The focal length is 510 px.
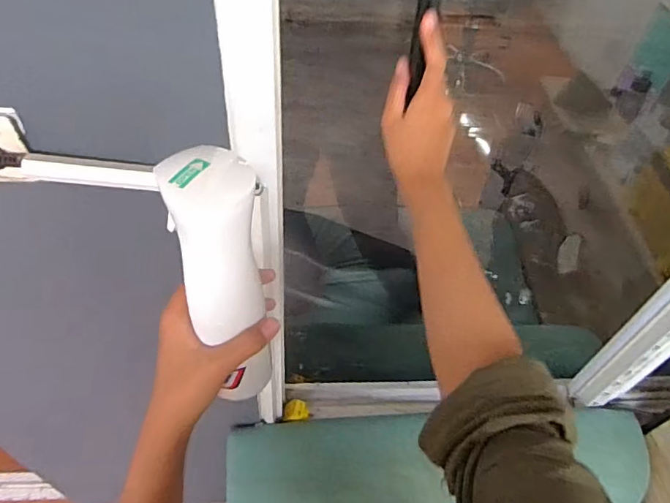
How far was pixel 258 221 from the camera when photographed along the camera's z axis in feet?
2.016

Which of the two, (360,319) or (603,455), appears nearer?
(603,455)

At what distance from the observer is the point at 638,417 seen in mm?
1204

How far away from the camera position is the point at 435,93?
0.464 m

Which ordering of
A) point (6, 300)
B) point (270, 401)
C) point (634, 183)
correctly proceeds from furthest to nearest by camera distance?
point (6, 300), point (634, 183), point (270, 401)

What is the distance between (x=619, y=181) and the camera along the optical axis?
55.89 inches

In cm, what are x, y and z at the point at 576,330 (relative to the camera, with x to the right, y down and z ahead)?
(77.7, 25.5, 162.3)

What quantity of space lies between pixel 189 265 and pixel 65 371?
6.111 feet

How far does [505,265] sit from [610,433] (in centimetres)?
79.6

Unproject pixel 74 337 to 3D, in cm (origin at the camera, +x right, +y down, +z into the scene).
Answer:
(-98.6, 32.5, 190.9)

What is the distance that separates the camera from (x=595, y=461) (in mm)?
1281

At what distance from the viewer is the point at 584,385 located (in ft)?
3.930

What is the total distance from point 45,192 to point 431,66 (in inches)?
62.72

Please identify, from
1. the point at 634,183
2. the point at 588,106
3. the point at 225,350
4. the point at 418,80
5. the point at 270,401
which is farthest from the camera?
the point at 588,106

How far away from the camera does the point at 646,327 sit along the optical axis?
3.218 feet

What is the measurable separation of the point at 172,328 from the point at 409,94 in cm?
30.5

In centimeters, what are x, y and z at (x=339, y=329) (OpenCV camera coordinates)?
(2.0, 33.0, 214.0)

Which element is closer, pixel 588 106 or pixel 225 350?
pixel 225 350

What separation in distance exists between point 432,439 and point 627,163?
134.0cm

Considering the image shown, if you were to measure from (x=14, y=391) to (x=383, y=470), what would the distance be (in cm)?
138.7

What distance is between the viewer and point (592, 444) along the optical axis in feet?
4.219

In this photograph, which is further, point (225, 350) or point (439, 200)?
point (439, 200)

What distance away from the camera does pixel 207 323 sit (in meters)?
0.350
